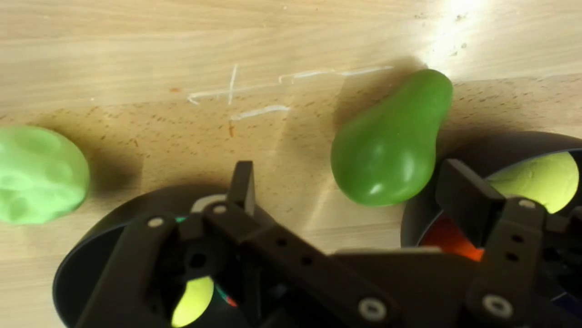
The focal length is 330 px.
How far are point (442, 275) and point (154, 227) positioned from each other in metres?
0.082

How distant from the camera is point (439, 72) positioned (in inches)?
8.49

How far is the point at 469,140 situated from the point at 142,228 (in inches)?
9.45

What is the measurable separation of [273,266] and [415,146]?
0.464 ft

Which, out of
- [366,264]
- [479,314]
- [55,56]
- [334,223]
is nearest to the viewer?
[479,314]

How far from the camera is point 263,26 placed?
201 millimetres

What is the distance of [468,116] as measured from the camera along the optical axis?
24.4 centimetres

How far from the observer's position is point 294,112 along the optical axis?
0.755ft

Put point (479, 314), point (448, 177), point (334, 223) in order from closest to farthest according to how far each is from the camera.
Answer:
point (479, 314), point (448, 177), point (334, 223)

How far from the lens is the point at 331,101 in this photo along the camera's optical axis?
0.229 meters

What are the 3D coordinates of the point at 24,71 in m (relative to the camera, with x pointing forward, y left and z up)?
(0.202, 0.161, 0.057)

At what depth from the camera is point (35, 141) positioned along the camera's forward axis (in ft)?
0.622

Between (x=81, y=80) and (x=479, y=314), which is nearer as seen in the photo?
(x=479, y=314)

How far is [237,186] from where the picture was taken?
0.419 feet

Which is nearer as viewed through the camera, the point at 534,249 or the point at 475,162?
the point at 534,249

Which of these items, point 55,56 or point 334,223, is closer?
point 55,56

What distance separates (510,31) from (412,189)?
0.123m

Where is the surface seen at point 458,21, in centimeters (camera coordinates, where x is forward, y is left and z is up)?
(21.0, -10.4, 9.0)

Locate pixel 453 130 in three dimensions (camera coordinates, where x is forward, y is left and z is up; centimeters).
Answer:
(24.9, -12.1, 2.6)

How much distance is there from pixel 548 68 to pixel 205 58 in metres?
0.232

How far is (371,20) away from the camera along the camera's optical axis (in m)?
0.205

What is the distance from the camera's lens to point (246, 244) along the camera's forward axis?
0.297 feet

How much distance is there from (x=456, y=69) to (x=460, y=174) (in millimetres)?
118
